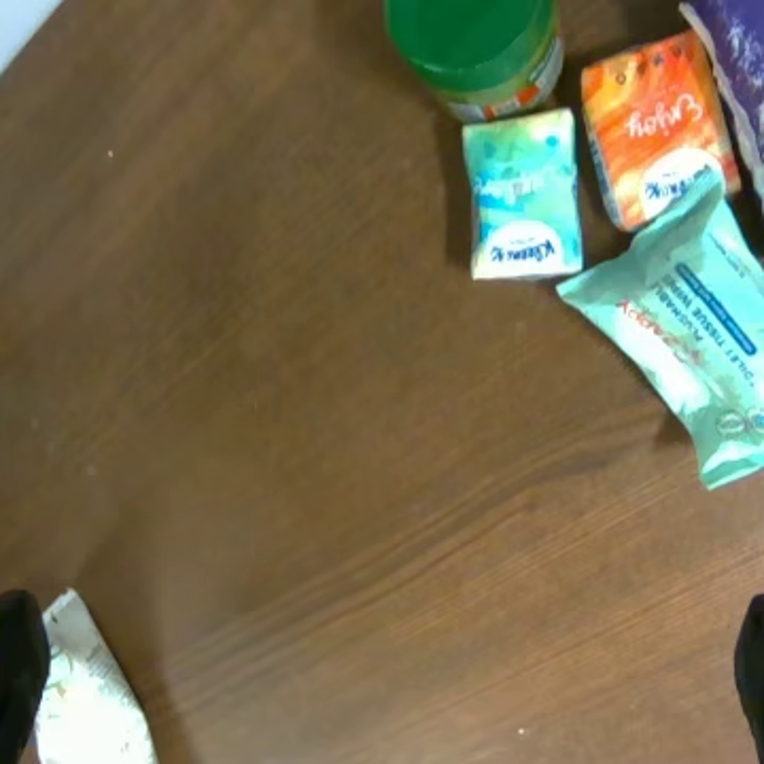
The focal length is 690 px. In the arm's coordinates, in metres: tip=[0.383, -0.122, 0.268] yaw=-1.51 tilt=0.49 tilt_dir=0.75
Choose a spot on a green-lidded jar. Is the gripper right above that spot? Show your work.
Green-lidded jar: pixel (482, 49)
Where the gripper would land: (558, 421)
Offset right in the image ~ -0.024 m
Offset up in the image ~ 0.156 m
Image right, in the arm's axes = (cos(yaw), sin(yaw)) = (cos(-1.51), sin(-1.51)) = (0.061, -0.998)
Image up, in the arm's axes = (-sin(yaw), cos(yaw)) = (0.998, 0.061)
Move = offset right * image right + offset up * image up = -0.024 * (0.061, -0.998) + 0.156 * (0.998, 0.061) = (0.154, 0.033) m
New position = tip + move = (0.383, -0.122) + (0.154, 0.033) = (0.537, -0.089) m
Distance to move = sqrt(0.154**2 + 0.033**2) = 0.157 m
Lined up (within 0.02 m)? 0.157 >= 0.02, so no
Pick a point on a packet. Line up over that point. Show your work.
Packet: pixel (680, 304)
Where the gripper would land: (558, 421)
Offset right in the image ~ 0.054 m
Offset up in the image ~ 0.058 m
Image right, in the arm's axes = (cos(yaw), sin(yaw)) = (cos(-1.51), sin(-1.51)) = (0.061, -0.998)
Image up, in the arm's axes = (-sin(yaw), cos(yaw)) = (0.998, 0.061)
Move = offset right * image right + offset up * image up = 0.054 * (0.061, -0.998) + 0.058 * (0.998, 0.061) = (0.061, -0.050) m
New position = tip + move = (0.383, -0.122) + (0.061, -0.050) = (0.444, -0.172) m
Distance to move = sqrt(0.061**2 + (-0.050)**2) = 0.079 m
Lined up to begin with (within 0.02 m)? 0.079 >= 0.02, so no
